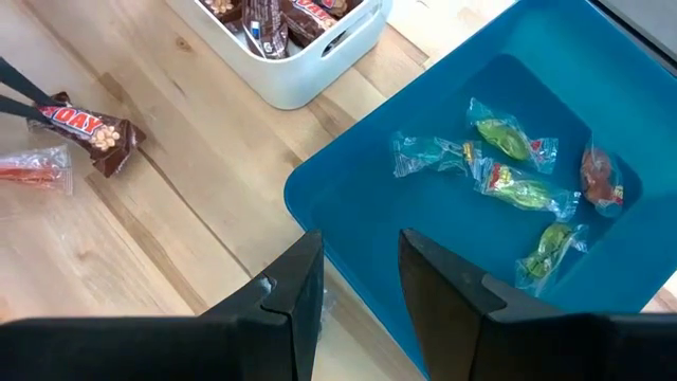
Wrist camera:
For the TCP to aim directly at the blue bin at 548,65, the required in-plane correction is 0.165 meters to the right and 0.052 meters up.
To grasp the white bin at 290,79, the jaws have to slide left.
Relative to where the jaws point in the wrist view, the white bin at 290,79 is 0.043 meters up.
